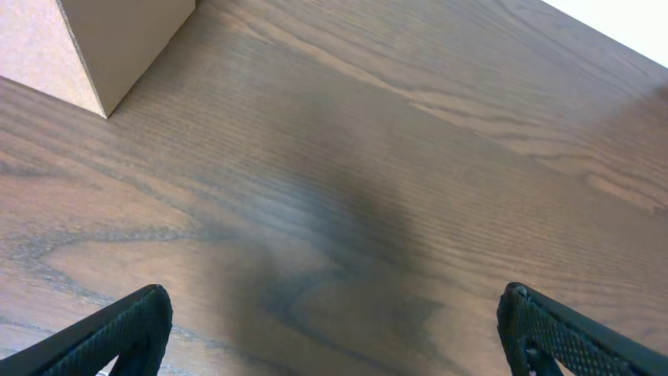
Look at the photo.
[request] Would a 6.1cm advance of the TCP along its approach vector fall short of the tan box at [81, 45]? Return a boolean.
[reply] true
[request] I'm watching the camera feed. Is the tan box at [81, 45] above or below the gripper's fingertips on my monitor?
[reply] In the picture, the tan box at [81, 45] is above the gripper's fingertips.
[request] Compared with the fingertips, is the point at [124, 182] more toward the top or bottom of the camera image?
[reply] The point at [124, 182] is nearer the top of the camera image than the fingertips.
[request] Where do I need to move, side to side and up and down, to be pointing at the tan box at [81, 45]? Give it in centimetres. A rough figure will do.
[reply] 13cm to the left and 7cm up, then it's aligned.
